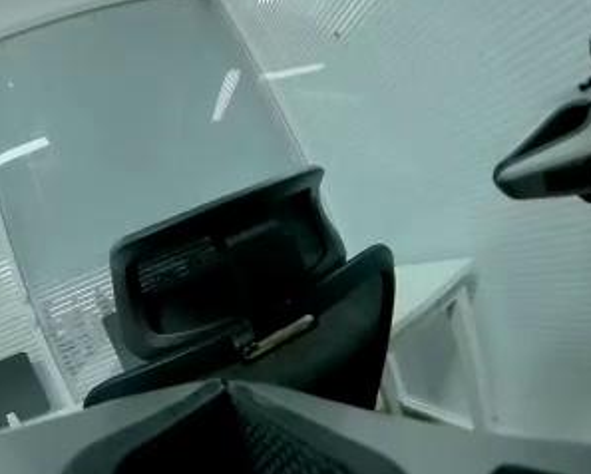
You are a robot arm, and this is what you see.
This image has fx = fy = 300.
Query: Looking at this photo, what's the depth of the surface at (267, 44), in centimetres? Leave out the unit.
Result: 122.2
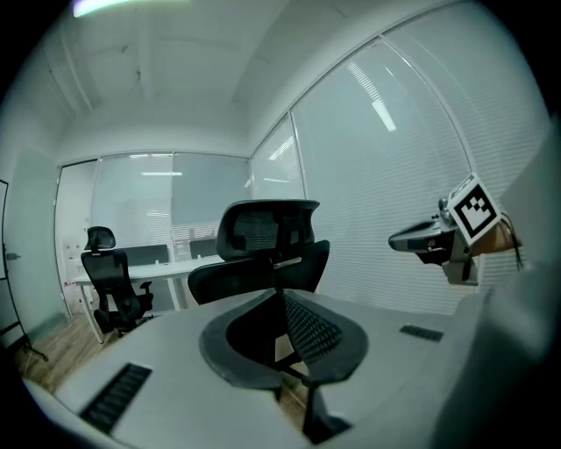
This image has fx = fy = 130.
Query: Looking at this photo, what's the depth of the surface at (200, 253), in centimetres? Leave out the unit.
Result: 169.3
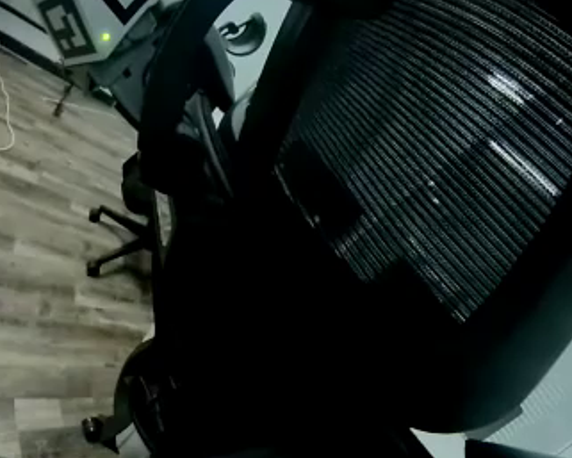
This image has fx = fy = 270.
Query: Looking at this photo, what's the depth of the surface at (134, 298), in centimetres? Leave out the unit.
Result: 131.6
